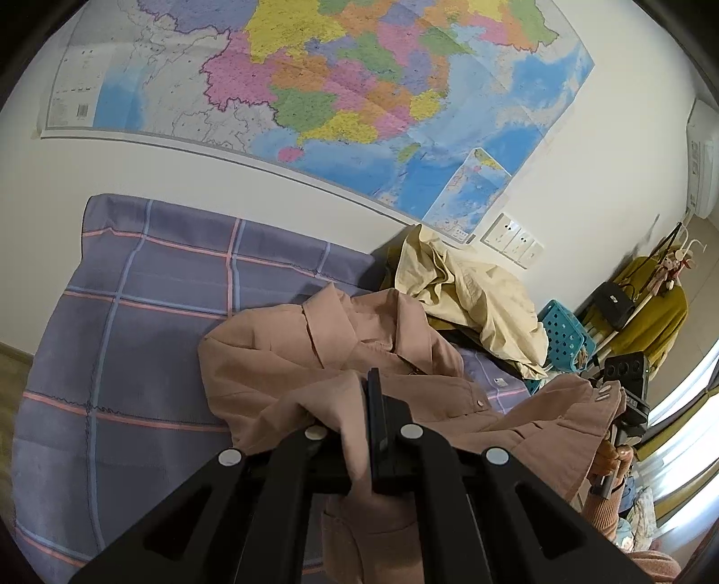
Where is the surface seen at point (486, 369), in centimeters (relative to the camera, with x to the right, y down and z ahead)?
(28.7, 13.4, 57.1)

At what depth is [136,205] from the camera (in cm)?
30.9

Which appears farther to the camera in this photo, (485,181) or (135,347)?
(485,181)

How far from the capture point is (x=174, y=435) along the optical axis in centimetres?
20.0

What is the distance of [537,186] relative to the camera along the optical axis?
1.625 feet

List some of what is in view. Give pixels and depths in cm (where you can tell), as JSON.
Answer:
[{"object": "big map", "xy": [337, 90], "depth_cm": 29.6}, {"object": "purple plaid bed cover", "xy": [135, 342], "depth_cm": 23.1}, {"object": "large pink shirt jacket", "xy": [288, 360]}, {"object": "cream garment", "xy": [468, 297], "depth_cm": 49.8}, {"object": "blue basket", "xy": [562, 333], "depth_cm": 85.6}]

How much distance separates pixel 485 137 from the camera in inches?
15.44

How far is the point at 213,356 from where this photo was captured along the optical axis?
25.2 centimetres

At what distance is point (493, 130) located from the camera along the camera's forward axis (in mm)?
383

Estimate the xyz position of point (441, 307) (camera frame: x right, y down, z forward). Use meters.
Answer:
(0.152, -0.006, 0.503)

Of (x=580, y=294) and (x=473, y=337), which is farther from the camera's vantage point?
(x=580, y=294)

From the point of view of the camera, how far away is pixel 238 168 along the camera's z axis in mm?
349

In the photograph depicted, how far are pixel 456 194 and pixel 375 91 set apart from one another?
0.255 m

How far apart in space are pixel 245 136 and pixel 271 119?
0.044m

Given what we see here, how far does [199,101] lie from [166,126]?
62 mm

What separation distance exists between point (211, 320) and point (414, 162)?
1.292ft

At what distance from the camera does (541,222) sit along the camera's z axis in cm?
58.5

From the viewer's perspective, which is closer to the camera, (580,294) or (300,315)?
(300,315)
